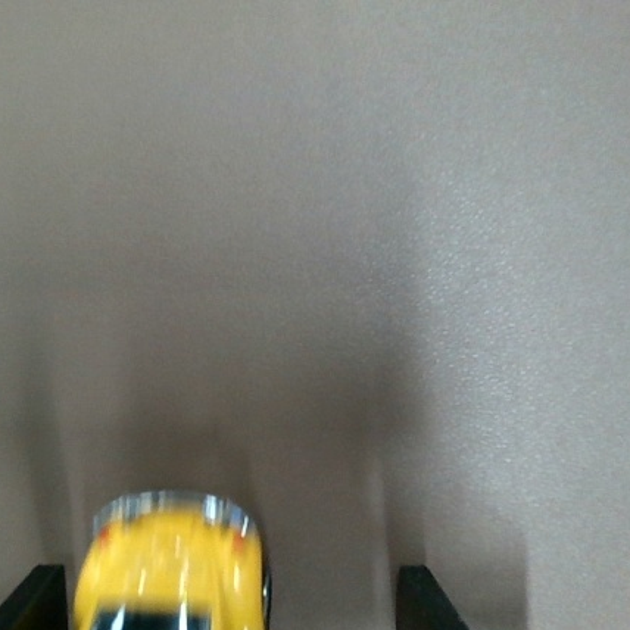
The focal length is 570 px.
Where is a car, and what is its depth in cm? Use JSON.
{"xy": [172, 596], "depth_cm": 11.9}
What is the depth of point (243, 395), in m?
0.14
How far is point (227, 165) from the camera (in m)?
0.14
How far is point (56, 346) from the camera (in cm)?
15.0
